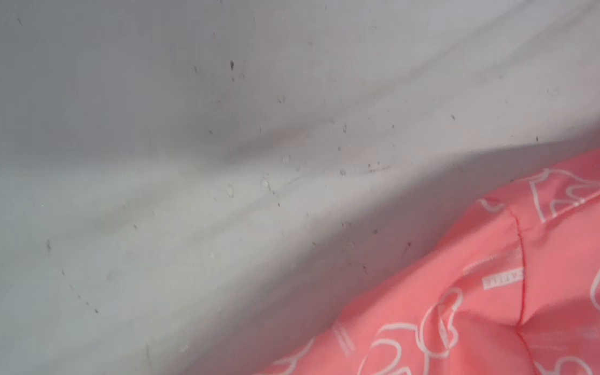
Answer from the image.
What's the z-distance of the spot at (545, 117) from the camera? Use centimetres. 20.6 centimetres
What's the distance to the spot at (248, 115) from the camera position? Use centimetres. 19.9 centimetres
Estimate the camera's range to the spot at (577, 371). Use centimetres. 16.2 centimetres
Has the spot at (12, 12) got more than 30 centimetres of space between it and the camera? Nope
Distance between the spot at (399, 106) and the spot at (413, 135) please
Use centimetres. 1.7 centimetres
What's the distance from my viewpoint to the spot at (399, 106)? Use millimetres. 202 millimetres
